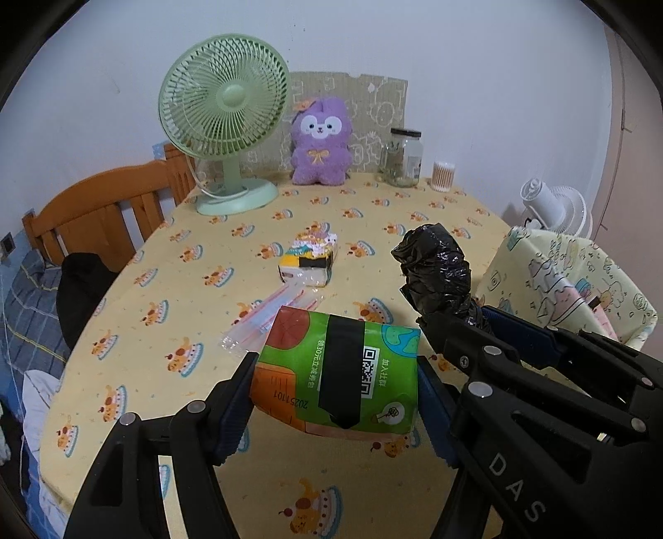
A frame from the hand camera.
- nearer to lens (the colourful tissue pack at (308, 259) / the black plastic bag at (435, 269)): The black plastic bag
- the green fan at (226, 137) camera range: 30.9 cm
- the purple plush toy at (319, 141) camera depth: 47.8 cm
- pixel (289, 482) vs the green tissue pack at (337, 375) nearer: The green tissue pack at (337, 375)
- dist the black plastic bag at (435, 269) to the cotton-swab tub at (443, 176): 52.8 cm
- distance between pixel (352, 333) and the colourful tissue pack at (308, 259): 16.2 cm
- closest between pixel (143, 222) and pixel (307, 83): Pixel (307, 83)
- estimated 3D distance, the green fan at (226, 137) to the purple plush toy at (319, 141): 23.0 cm
